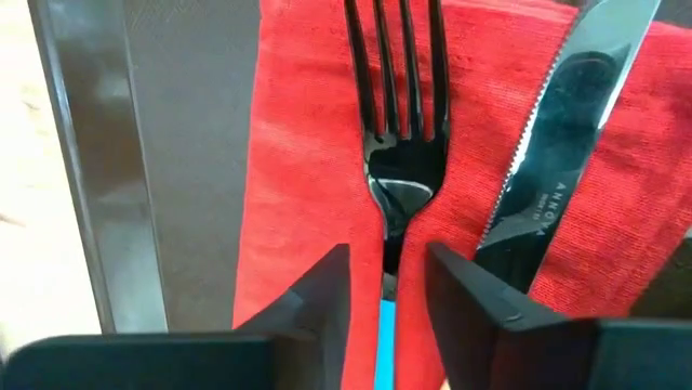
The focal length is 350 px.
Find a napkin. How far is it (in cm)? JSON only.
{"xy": [310, 209], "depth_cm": 11.6}
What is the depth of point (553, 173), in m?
0.087
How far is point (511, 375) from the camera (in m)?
0.055
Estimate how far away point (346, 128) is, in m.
0.104
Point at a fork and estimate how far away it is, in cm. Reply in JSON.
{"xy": [404, 156], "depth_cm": 9.8}
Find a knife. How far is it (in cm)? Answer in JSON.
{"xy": [591, 65], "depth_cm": 7.9}
